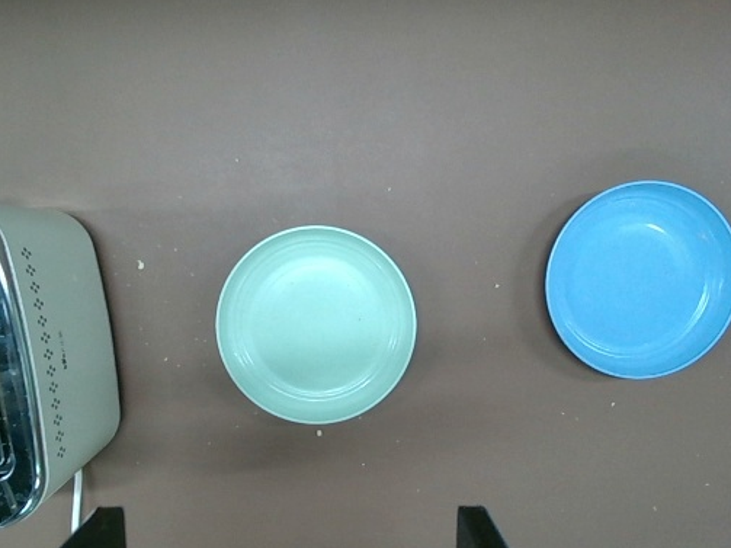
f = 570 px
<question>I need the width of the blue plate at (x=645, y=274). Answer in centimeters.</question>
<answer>It's about 19.9 centimeters across.</answer>
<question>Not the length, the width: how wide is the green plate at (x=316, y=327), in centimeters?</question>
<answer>The green plate at (x=316, y=327): about 19.8 centimeters.</answer>
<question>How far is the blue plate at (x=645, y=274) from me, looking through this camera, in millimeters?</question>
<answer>It's about 573 millimeters away.</answer>
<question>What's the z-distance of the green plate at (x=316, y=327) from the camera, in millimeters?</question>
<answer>578 millimeters.</answer>
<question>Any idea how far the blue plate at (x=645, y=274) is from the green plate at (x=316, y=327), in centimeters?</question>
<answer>The distance is about 34.2 centimeters.</answer>
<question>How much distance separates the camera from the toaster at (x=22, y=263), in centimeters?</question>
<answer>Its depth is about 42.2 centimeters.</answer>
